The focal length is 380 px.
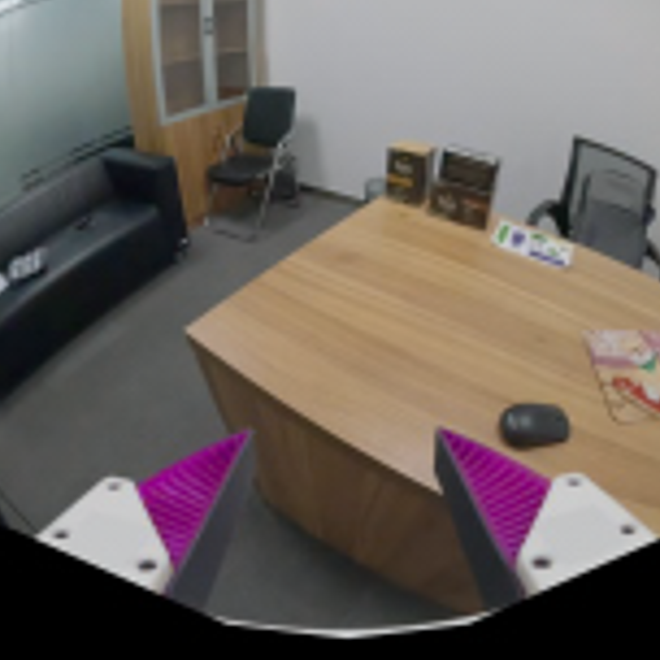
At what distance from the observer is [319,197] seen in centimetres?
259.4

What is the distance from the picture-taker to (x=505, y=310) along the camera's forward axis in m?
0.635

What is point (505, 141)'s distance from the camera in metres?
1.647

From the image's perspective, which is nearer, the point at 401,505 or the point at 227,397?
the point at 401,505

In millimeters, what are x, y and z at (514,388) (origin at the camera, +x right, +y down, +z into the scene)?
(271, 92, 513)

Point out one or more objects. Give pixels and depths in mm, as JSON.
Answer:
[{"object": "mouse", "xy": [531, 423], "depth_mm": 431}, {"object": "worktop", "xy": [384, 310], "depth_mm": 644}]

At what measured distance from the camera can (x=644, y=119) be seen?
108.6 centimetres

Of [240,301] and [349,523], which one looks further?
[349,523]

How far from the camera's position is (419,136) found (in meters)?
1.916

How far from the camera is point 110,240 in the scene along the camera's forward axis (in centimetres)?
155.0

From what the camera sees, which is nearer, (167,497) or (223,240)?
(167,497)

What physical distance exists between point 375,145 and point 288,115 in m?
0.561

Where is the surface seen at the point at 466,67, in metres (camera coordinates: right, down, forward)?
(0.691, -1.324, 1.502)

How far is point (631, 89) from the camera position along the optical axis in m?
1.040

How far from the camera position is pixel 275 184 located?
2454 millimetres

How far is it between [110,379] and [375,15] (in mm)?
2279

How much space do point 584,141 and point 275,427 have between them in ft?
5.117

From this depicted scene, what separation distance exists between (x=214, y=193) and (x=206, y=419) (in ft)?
5.228
